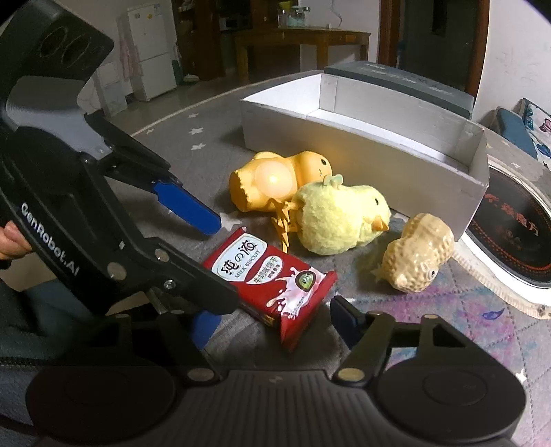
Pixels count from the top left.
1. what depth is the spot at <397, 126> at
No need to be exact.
About 32 cm
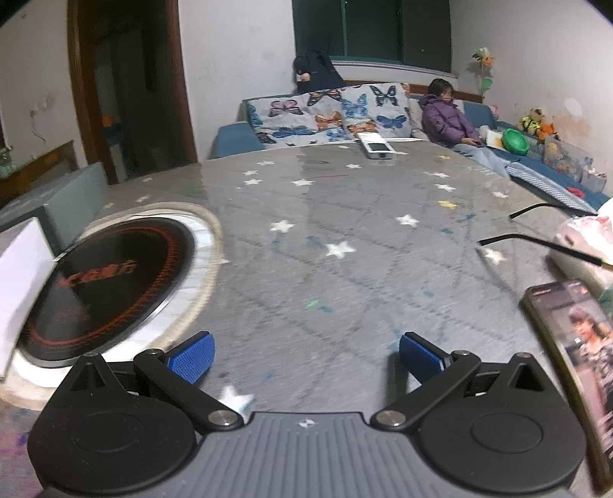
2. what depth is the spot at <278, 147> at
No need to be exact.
About 150 cm
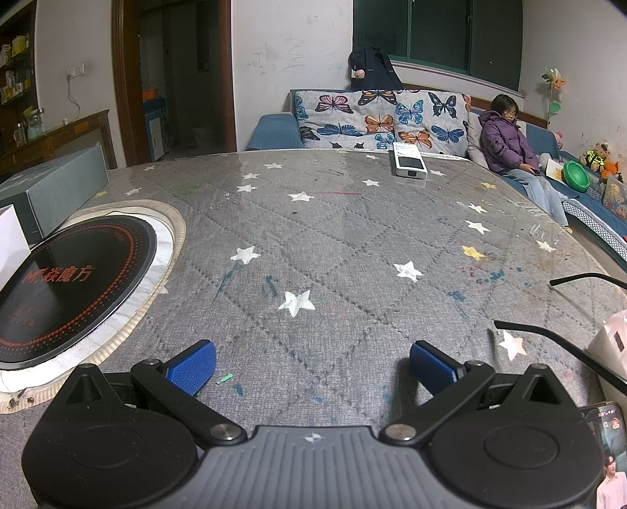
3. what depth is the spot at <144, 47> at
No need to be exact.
About 245 cm
